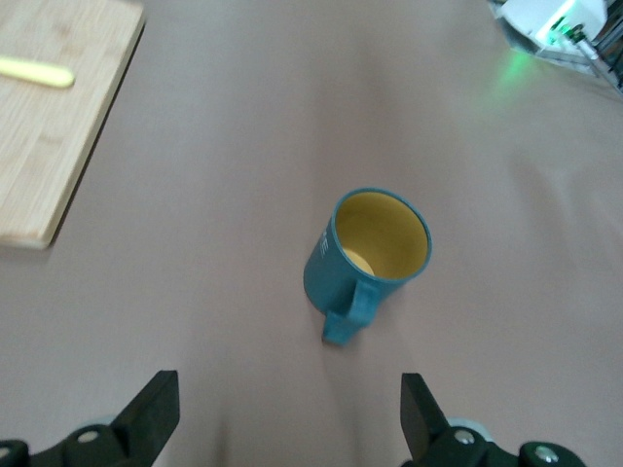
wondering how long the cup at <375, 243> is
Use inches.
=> I make the cup at <375, 243> about 4.7 inches.
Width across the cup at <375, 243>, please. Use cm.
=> Maybe 6.6 centimeters.
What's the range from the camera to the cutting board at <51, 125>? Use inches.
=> I'd estimate 13.2 inches.
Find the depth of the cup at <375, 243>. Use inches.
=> 13.6 inches.
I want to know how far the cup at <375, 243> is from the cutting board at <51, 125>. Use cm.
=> Close to 31.0 centimeters.
